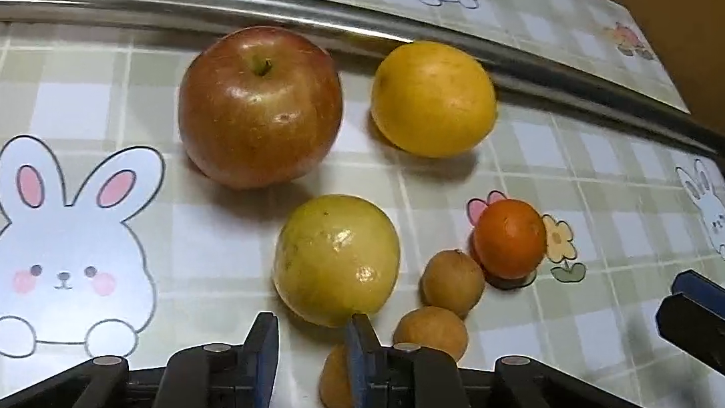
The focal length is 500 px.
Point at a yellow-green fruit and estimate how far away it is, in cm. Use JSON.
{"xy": [339, 248], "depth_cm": 16.4}
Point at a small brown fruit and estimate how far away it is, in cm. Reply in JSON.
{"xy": [454, 281], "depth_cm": 19.6}
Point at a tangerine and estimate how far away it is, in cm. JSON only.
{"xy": [510, 230], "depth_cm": 21.1}
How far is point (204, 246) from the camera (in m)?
0.195
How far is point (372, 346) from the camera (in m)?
0.120
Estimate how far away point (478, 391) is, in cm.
9.7
